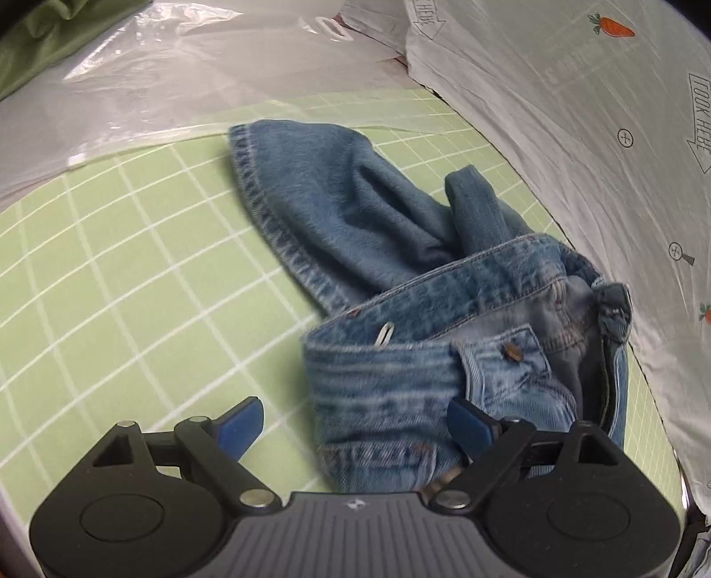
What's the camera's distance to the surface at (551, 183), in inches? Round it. That's 17 inches.
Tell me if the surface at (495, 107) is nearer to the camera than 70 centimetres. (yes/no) Yes.
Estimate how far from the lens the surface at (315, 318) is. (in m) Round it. The surface at (315, 318) sits about 0.20 metres away.
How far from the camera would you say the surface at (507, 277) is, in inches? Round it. Maybe 7 inches.
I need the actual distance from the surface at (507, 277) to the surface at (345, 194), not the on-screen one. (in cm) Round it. Looks like 13 centimetres.
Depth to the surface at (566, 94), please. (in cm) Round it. Roughly 34 centimetres.
